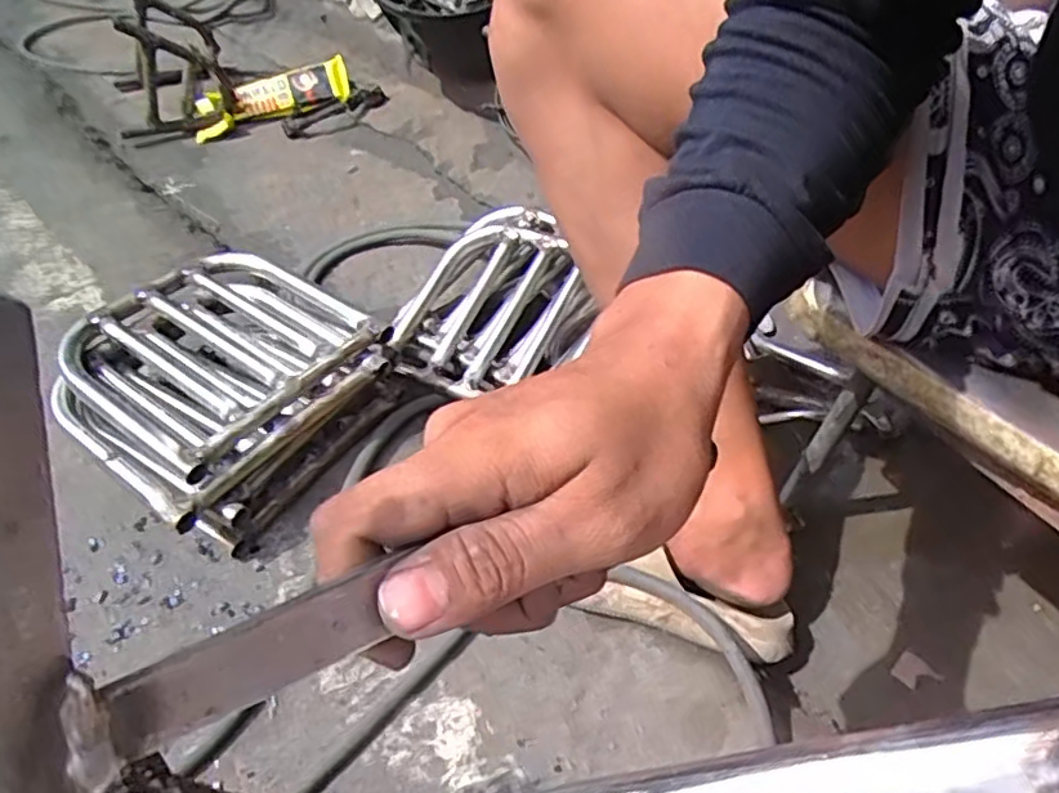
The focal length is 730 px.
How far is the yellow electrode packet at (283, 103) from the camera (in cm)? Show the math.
Edges: (198, 115), (348, 72)
Real span ~ 29.4 cm
Apparent span = sqrt((348 - 198)**2 + (115 - 72)**2) = 156 px
Depth = focal length * real span / apparent span = 730 * 29.4 / 156 = 137.6 cm
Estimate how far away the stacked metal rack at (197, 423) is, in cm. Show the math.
Edges: (351, 306), (156, 516)
Real span ~ 28.8 cm
Apparent span = sqrt((351 - 156)**2 + (516 - 306)**2) = 287 px
Depth = focal length * real span / apparent span = 730 * 28.8 / 287 = 73.3 cm
